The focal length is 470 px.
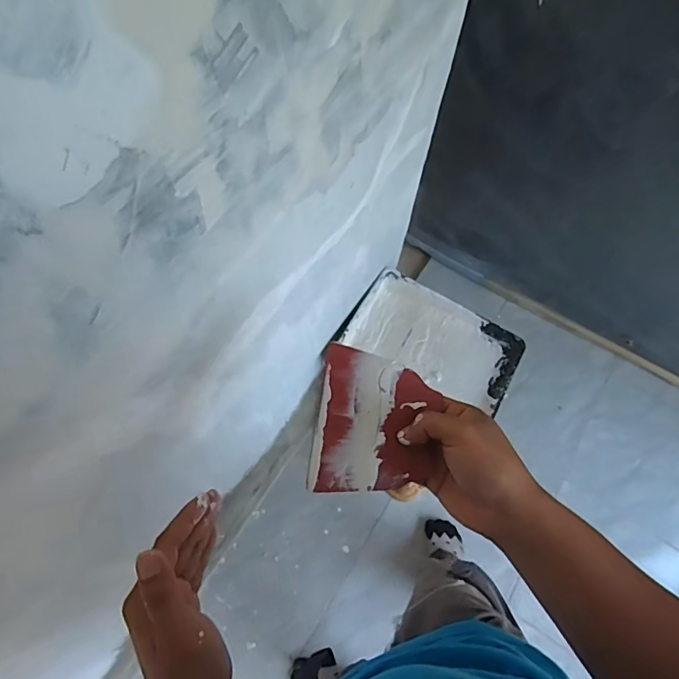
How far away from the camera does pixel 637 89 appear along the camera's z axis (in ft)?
2.458

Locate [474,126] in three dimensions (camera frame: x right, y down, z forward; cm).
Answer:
(29.3, -46.4, 103.4)

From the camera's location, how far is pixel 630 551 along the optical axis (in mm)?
1316

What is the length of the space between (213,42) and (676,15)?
664 millimetres

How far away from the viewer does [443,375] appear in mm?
1013

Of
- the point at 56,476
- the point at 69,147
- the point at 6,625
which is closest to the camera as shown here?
the point at 69,147

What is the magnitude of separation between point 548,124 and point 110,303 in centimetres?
89.5

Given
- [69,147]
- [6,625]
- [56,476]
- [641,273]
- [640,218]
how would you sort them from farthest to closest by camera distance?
[641,273] → [640,218] → [6,625] → [56,476] → [69,147]

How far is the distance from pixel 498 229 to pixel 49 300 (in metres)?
1.219

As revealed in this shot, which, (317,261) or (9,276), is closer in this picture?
(9,276)

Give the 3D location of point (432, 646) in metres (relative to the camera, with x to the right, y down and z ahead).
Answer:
(0.096, 0.318, 0.492)

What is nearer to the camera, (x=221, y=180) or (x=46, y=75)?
(x=46, y=75)

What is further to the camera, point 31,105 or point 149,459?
point 149,459

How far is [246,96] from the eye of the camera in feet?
1.138

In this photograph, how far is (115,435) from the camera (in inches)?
17.75

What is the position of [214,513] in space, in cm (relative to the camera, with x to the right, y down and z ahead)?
(-10.3, 14.4, 39.2)

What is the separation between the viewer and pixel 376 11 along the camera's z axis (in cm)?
43.4

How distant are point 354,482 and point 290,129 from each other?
1.025ft

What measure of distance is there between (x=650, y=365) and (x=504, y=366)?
0.718 m

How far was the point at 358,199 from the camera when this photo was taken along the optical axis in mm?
664

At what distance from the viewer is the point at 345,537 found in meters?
1.291

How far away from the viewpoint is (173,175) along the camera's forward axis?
1.071 ft

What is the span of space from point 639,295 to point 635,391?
35.6 centimetres
